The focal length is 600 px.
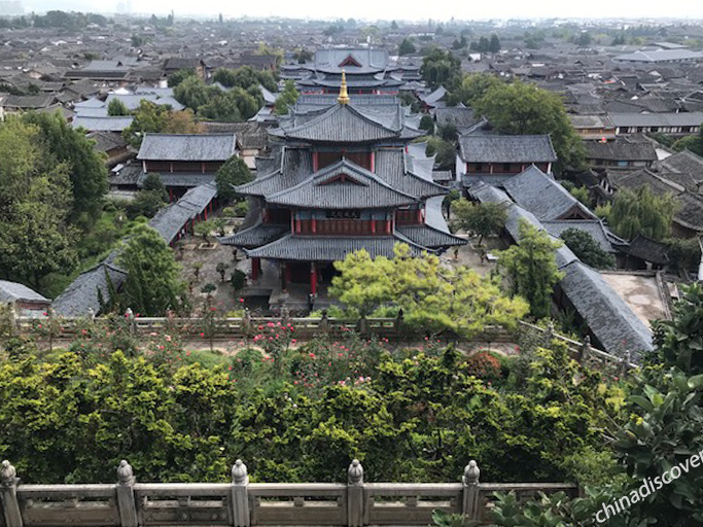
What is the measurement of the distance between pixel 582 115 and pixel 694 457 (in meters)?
73.6

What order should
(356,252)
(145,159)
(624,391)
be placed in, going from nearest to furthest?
1. (624,391)
2. (356,252)
3. (145,159)

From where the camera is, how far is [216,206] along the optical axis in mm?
47702

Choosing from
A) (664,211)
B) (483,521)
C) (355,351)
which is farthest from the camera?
(664,211)

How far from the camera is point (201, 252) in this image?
37.9m

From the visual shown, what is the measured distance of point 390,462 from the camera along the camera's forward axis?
39.8 ft

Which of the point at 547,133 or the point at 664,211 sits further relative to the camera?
the point at 547,133

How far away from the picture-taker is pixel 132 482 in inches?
447

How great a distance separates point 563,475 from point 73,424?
32.0 feet

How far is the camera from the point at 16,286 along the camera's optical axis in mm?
28195

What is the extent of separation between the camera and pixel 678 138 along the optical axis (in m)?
72.1

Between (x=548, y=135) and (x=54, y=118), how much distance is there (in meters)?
37.9

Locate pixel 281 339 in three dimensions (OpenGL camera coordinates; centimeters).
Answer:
(-228, -246, -1953)

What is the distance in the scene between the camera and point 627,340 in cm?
2393

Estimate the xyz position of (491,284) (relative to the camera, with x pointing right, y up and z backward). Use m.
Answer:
(5.47, -0.82, -23.28)

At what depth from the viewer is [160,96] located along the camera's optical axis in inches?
3045

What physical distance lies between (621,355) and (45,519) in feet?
64.6

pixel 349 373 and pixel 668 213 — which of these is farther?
pixel 668 213

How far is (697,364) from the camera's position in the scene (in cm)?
960

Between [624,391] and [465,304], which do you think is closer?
[624,391]

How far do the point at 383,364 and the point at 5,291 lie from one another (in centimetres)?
1999

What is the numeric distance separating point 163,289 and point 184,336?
4.42 m

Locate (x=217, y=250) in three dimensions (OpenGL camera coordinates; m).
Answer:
(-8.47, 0.82, -38.07)
